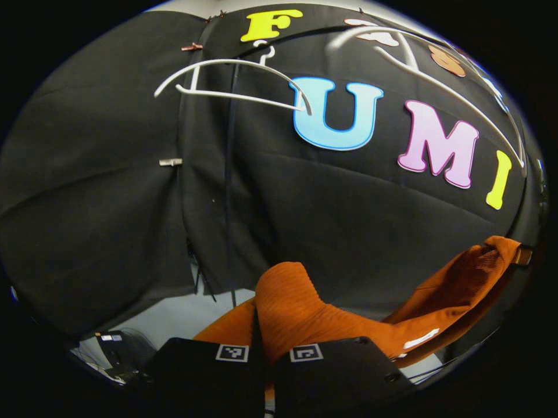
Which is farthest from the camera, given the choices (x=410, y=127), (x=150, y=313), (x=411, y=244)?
(x=150, y=313)

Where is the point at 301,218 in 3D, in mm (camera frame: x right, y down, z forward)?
(96, 45, 769)

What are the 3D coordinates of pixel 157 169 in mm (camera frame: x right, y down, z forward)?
(-481, -182, 615)

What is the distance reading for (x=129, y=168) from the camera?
494 mm

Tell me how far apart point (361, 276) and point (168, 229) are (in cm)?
95.1

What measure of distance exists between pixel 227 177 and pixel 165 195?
1.368ft

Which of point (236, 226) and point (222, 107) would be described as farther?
point (236, 226)

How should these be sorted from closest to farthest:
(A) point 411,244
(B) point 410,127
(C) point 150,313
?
(B) point 410,127 < (A) point 411,244 < (C) point 150,313

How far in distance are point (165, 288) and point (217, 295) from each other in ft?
1.106

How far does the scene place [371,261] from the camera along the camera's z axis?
0.728 meters

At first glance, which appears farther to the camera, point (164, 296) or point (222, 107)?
point (164, 296)

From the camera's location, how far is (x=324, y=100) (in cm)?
52.3

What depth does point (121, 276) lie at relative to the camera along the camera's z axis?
57.0cm

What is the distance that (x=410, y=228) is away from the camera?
59.6cm

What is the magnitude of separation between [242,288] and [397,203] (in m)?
1.017

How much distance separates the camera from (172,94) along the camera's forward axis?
566mm

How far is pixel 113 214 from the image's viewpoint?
467 millimetres

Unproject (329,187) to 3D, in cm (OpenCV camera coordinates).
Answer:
(18.8, -9.1, 66.5)

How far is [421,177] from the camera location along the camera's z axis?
50.6 cm

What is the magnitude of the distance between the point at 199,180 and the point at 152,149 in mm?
274

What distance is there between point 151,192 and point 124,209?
0.458ft

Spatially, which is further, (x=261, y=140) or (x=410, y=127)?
(x=261, y=140)

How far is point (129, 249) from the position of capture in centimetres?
57.7
